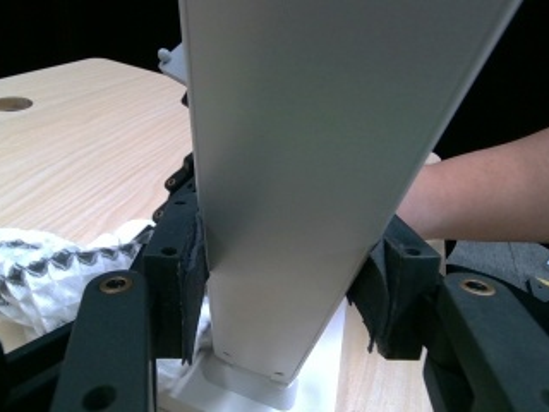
How far off is the lamp post at (292, 191) from whoever took this picture in centimeters? Roughly is fine.
7 cm
How far away does the cloth at (26, 265) sit from the point where this was shot in centimeters? Roughly is fine.
15 cm
How far is the spot at (19, 114) from me, looking through this camera in centimeters? Roughly is fine.
42 cm
I'd like the distance from the camera to the spot at (177, 90). Measure in centimeters. Roughly is fine.
57 cm
Please identify which of the spot at (266, 78) and the spot at (328, 265) is nearest the camera.
The spot at (266, 78)
